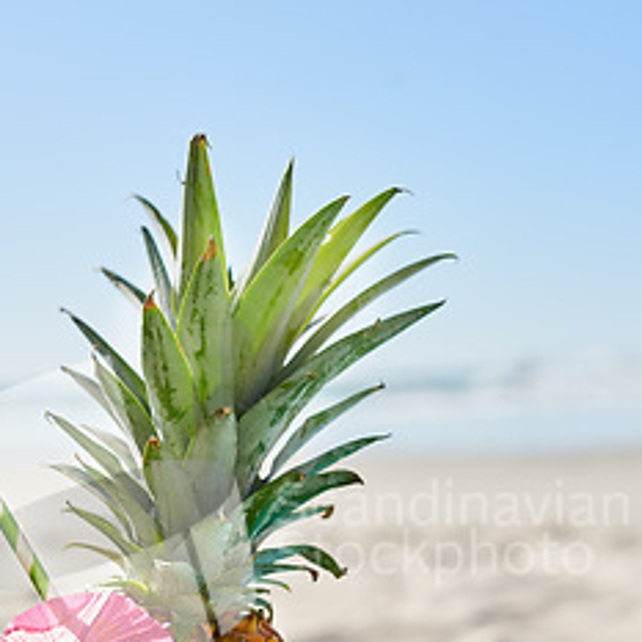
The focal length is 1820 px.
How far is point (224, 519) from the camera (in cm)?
68.1
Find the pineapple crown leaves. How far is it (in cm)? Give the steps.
Location: (232, 395)
Opposite edges: (150, 604), (287, 169)
Span in the image = √((287 - 150)² + (604 - 169)²) = 456 px
Physical span ≈ 17.4 cm
Depth = focal length × physical span / span in the image = 1820 × 17.4 / 456 = 69.4 cm
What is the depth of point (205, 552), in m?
0.68
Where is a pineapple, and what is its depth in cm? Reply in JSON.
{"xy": [210, 566], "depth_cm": 68.3}
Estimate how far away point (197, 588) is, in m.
0.68
